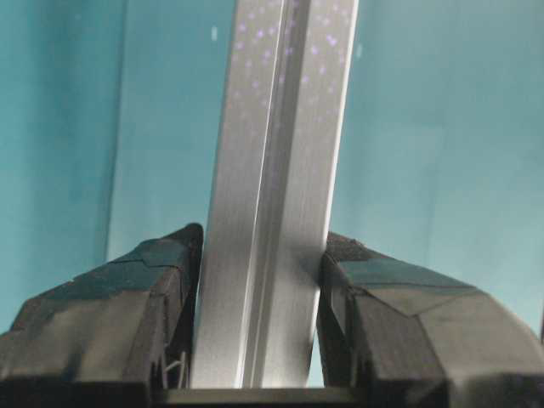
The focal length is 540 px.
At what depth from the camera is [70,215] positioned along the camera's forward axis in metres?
0.502

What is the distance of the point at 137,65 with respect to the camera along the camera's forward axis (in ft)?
1.659

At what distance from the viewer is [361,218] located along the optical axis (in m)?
0.549

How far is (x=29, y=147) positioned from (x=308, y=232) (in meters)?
0.409

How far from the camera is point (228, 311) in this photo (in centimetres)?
12.7

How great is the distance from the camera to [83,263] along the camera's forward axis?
517 mm

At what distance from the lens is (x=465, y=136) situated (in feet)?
1.790

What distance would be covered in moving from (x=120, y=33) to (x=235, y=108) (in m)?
0.418

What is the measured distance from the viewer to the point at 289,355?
5.06 inches

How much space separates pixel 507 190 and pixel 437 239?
0.088 metres

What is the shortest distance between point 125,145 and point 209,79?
0.335 feet

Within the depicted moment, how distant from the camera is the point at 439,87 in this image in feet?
1.776

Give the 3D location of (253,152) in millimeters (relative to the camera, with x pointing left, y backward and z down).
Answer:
(2, -124, -11)

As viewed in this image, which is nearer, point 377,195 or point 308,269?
point 308,269

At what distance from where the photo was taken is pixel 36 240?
489mm

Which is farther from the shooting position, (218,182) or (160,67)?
(160,67)

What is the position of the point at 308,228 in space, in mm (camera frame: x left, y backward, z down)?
(-11, -125, 6)

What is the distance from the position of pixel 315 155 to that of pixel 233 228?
2.5cm

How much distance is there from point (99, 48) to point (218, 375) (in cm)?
42.6

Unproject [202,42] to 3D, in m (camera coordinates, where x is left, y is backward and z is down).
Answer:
(0.056, -0.504, -0.148)
